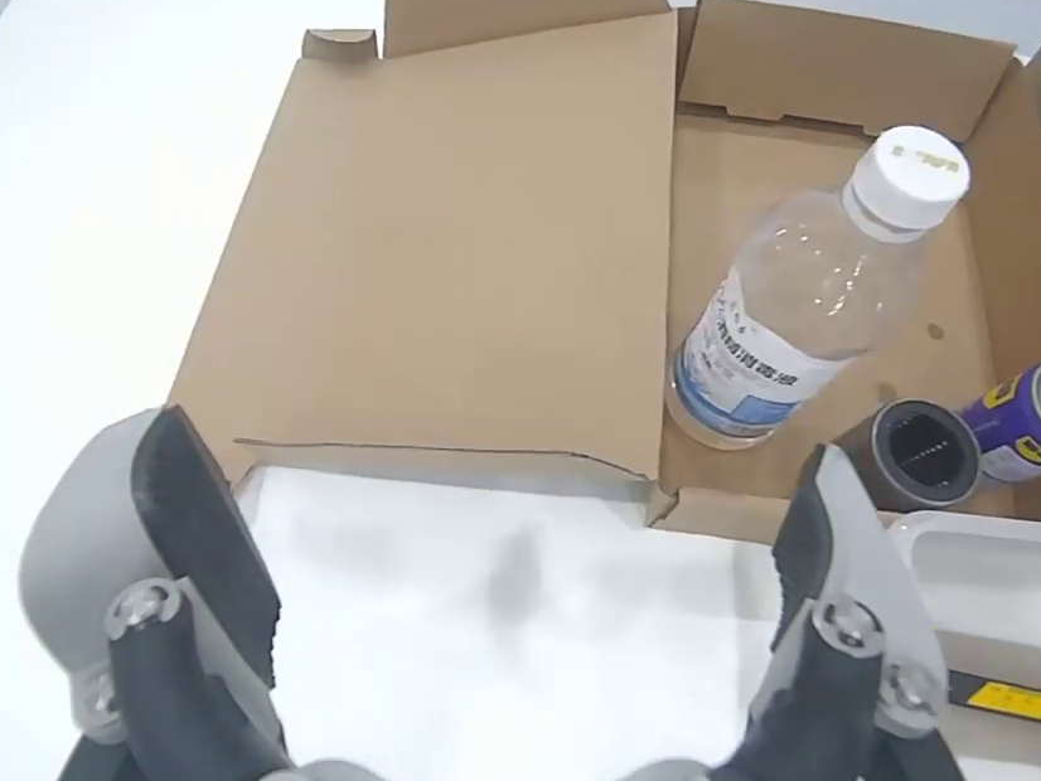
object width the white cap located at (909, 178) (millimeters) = 30
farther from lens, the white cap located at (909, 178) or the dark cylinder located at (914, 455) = dark cylinder
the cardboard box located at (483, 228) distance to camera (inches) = 13.4
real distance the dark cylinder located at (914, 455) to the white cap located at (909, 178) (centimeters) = 15.7
